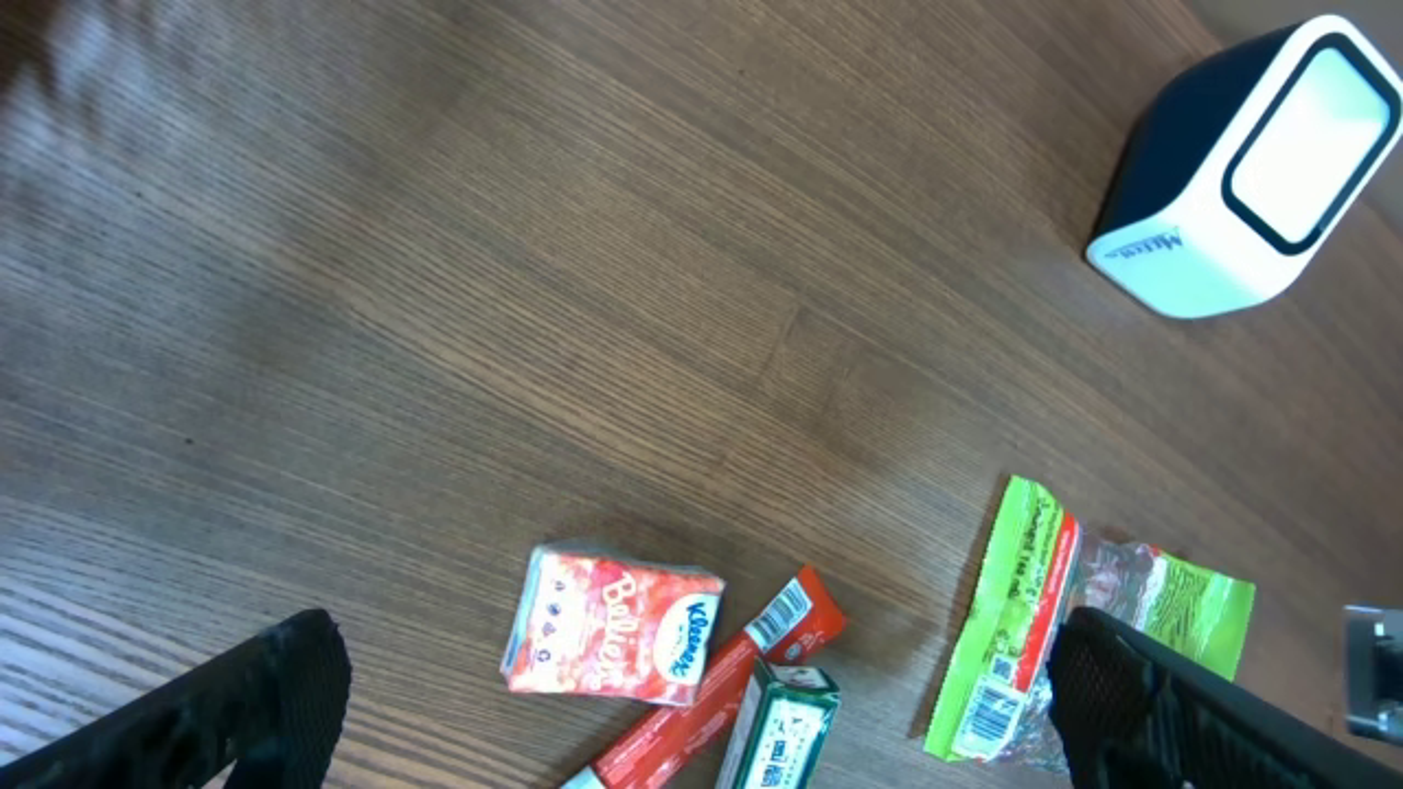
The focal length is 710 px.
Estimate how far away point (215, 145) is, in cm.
24.2
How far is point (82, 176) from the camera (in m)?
0.229
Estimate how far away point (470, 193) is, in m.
0.272
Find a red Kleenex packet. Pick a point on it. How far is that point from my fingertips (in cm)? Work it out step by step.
Where the fingertips would meet: pixel (695, 648), depth ~ 9.5 cm
Red Kleenex packet: pixel (617, 614), depth ~ 26.0 cm
Forward = object depth - fingertip depth = 26.0 - 9.5 = 16.5 cm
Right of the fingertips ~ -3.0 cm
Down from the fingertips ~ 4.6 cm
Total distance = sqrt(forward**2 + right**2 + down**2) = sqrt(16.5**2 + (-3.0)**2 + 4.6**2) = 17.4 cm
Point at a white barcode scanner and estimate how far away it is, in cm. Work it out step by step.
Location: (1263, 139)
Edge pixels: (1158, 98), (1332, 225)
Apparent span = sqrt((1332 - 1158)**2 + (225 - 98)**2) = 215 px
Actual span ~ 10.3 cm
Distance = focal length * actual span / apparent span = 710 * 10.3 / 215 = 34.0 cm
